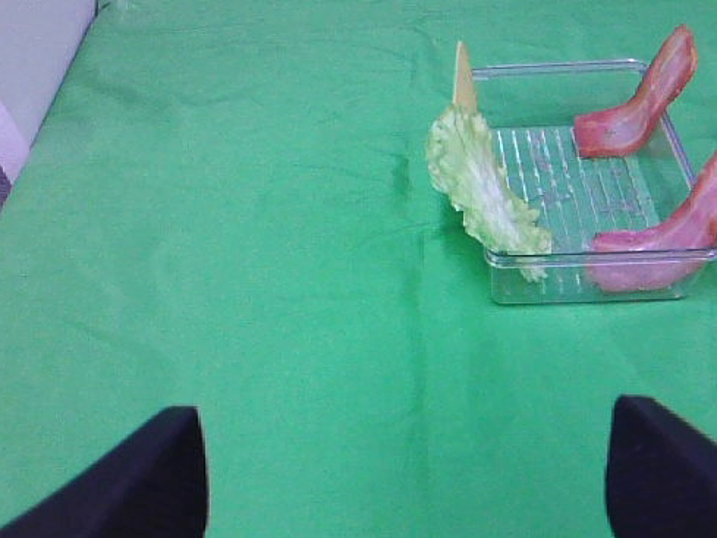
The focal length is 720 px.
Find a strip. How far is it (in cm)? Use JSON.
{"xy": [618, 131], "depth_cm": 53.8}
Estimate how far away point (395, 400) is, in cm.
40.6
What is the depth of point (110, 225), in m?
0.505
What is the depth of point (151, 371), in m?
0.424
